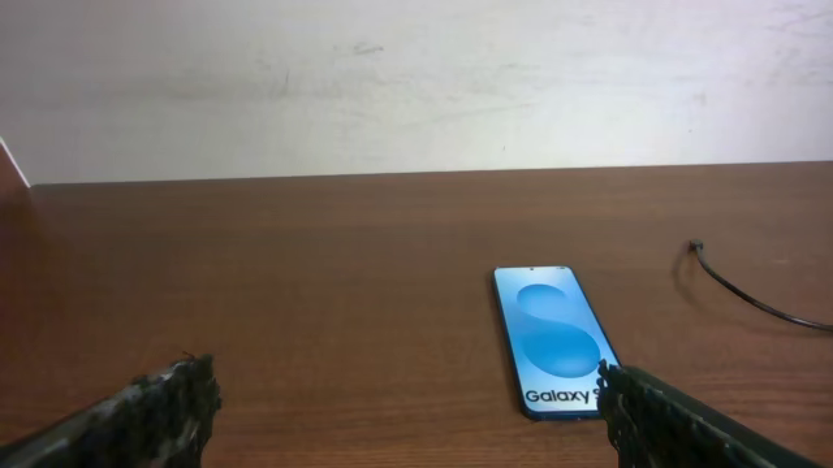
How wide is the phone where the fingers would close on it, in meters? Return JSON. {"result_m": 0.076}
